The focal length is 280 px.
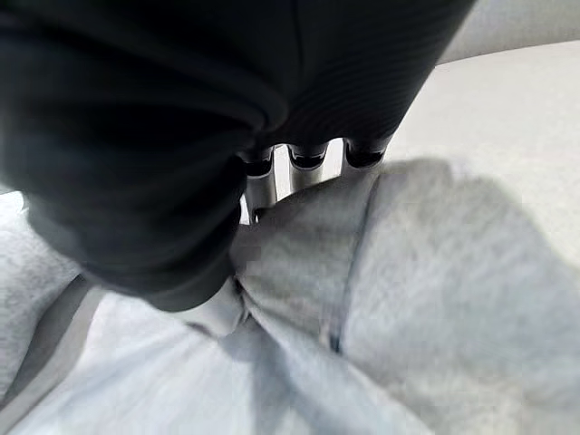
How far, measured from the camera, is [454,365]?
3.86 inches

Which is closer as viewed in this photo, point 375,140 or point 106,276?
point 106,276

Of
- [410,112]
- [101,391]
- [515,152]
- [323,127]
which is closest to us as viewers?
[323,127]

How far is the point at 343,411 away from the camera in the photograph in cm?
9.5

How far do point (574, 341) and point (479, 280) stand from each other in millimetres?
33

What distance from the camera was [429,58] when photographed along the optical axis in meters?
0.07

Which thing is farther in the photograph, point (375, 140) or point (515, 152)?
point (515, 152)

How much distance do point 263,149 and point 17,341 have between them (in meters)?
0.15

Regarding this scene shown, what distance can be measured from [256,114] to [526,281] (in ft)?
0.38

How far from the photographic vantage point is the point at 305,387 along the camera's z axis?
0.10 m

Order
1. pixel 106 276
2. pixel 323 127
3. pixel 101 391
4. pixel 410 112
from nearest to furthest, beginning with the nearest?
pixel 106 276 → pixel 323 127 → pixel 101 391 → pixel 410 112

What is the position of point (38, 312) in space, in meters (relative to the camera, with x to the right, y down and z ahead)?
(-0.125, 0.043, 0.151)

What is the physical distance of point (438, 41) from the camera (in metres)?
0.06

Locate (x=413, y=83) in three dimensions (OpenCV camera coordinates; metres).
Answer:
(0.037, -0.039, 0.077)

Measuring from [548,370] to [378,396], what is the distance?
0.06 metres

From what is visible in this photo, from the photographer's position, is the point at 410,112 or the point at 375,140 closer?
the point at 375,140

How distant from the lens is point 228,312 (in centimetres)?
11.1

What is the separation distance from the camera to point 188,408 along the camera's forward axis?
0.355 feet

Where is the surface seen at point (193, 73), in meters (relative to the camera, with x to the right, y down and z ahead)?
(-0.013, -0.025, 0.046)

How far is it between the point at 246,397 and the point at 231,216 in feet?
0.24

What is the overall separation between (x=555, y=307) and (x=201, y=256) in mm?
124

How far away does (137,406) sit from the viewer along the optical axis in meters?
0.11

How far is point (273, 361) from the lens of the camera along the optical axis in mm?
110
